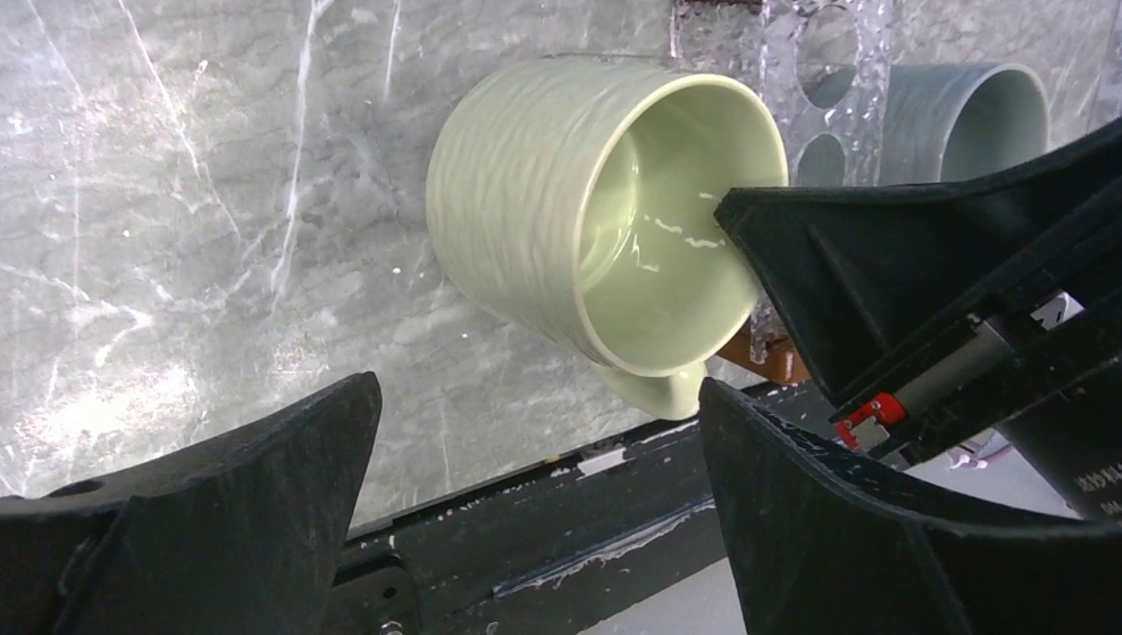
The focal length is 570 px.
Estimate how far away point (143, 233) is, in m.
0.201
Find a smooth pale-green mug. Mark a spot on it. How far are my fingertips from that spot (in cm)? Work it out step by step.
Where the fingertips would meet: pixel (536, 388), depth ≈ 14.9 cm
Smooth pale-green mug: pixel (594, 152), depth ≈ 14.3 cm
Ahead = object depth − fingertip depth = 14.3 − 14.9 = -0.6 cm
Right of the fingertips ≈ 1.5 cm
Down from the fingertips ≈ -6.0 cm
Straight-line distance = √(ahead² + right² + down²) = √((-0.6)² + 1.5² + (-6.0)²) = 6.2 cm
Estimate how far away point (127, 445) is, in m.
0.217
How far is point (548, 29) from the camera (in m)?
0.247
